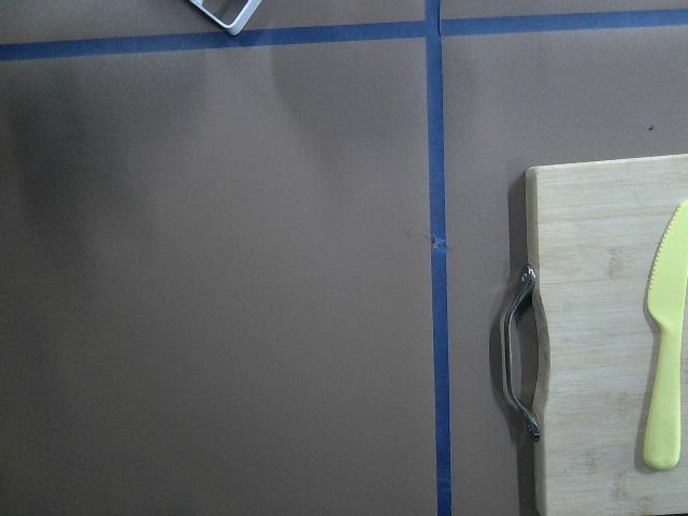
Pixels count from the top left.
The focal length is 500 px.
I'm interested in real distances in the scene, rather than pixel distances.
**Question:** How far are the spot at pixel (149, 393) and the spot at pixel (239, 114) from each other? Tell me briefly.
**Answer:** Just about 0.191 meters.

**Question:** Camera distance of the spot at pixel (493, 135)? Answer in a sentence.
**Answer:** The camera is 0.313 meters from the spot at pixel (493, 135).

**Question:** Compute the depth of the spot at pixel (239, 114) in camera coordinates. Answer in a sentence.
**Answer:** The depth is 0.311 meters.

**Question:** What's the range from the camera to the spot at pixel (407, 349)? Answer in a sentence.
**Answer:** The camera is 0.328 meters from the spot at pixel (407, 349).

**Question:** Where along the depth axis is the spot at pixel (330, 51), counting from the camera? Answer in a sentence.
**Answer:** It's roughly 0.307 meters from the lens.

**Question:** What's the distance from my viewpoint to the spot at pixel (149, 393)? Answer in a sentence.
**Answer:** It's 0.330 meters away.

**Question:** Estimate the camera's range to the spot at pixel (202, 176). Answer in a sentence.
**Answer:** It's 0.315 meters away.

**Question:** Can you tell how far the spot at pixel (506, 447) is from the camera? Tell me briefly.
**Answer:** Estimated at 0.336 meters.

